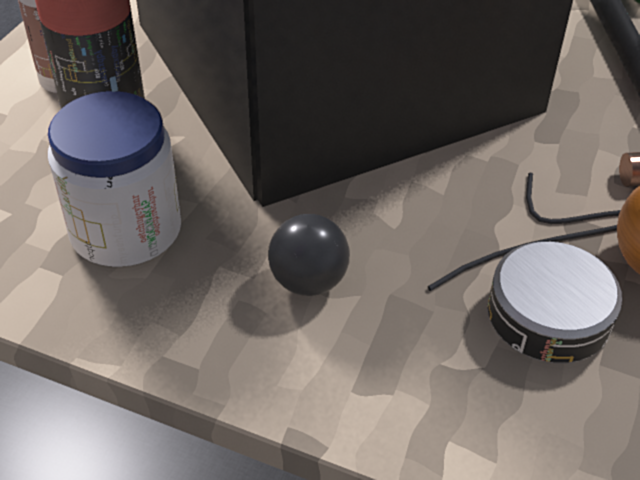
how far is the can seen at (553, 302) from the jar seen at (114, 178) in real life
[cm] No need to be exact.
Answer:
30 centimetres.
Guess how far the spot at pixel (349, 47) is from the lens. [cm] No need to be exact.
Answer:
65 centimetres.
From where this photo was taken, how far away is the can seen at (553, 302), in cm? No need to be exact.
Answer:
61 centimetres.
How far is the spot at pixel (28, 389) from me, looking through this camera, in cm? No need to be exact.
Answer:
134 centimetres.
